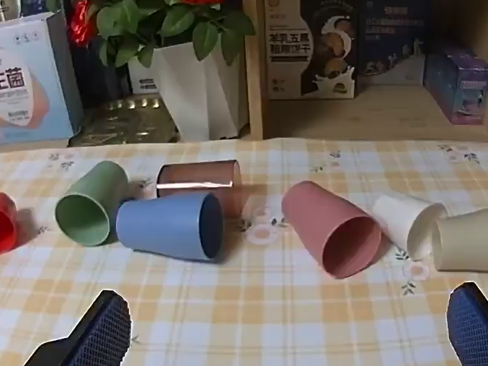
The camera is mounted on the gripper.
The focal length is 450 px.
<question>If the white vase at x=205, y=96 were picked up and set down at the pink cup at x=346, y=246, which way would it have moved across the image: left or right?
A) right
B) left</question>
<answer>A</answer>
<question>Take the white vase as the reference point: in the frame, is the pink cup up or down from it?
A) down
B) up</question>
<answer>A</answer>
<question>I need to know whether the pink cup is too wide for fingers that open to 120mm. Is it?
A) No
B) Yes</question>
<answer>A</answer>
